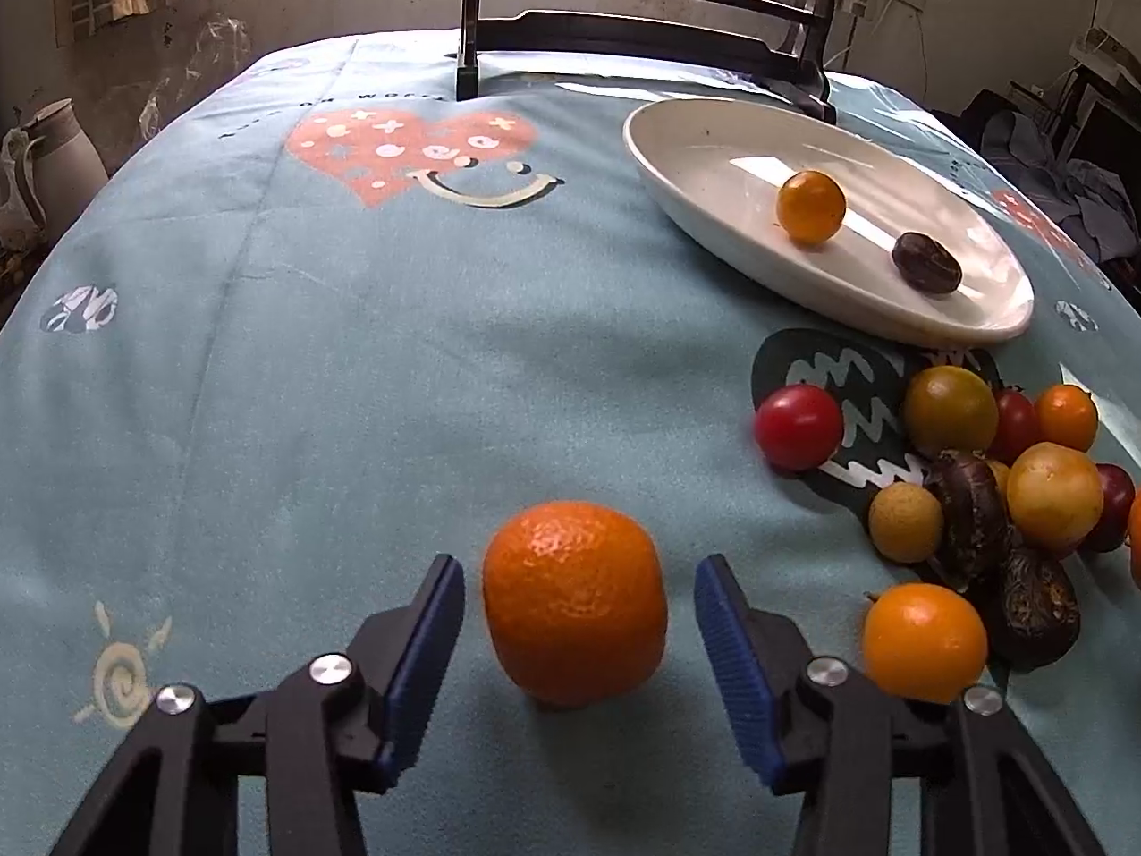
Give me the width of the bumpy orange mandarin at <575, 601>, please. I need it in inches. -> About 1.4 inches.
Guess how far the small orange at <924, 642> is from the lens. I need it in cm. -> 11.0 centimeters.
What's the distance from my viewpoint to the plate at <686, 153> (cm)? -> Its depth is about 30.8 centimeters.
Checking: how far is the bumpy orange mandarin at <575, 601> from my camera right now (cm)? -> Roughly 9.9 centimeters from the viewpoint.
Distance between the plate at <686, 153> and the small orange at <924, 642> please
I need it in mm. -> That's roughly 299 millimeters.
